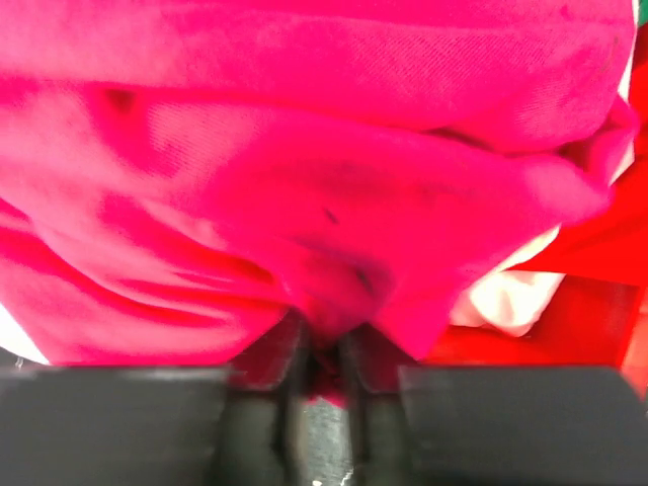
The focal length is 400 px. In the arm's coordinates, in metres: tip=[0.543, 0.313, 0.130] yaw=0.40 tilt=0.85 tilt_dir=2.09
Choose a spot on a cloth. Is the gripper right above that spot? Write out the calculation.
Cloth: pixel (224, 164)
Where the gripper would land: (323, 298)
Gap right in the picture ~ -0.016 m
Gap up in the picture ~ 0.042 m
Picture right, in the arm's axes = (cos(yaw), sin(yaw)) = (cos(0.40), sin(0.40)) = (0.921, 0.389)
Picture up, in the arm's axes = (-sin(yaw), cos(yaw)) = (-0.389, 0.921)
Move = gap right * picture right + gap up * picture up = -0.016 * (0.921, 0.389) + 0.042 * (-0.389, 0.921) = (-0.031, 0.032) m
New position = tip + move = (0.543, 0.313) + (-0.031, 0.032) = (0.512, 0.345) m
Distance to move = sqrt((-0.031)**2 + 0.032**2) = 0.045 m
Lined up (within 0.02 m)? 0.045 >= 0.02, so no
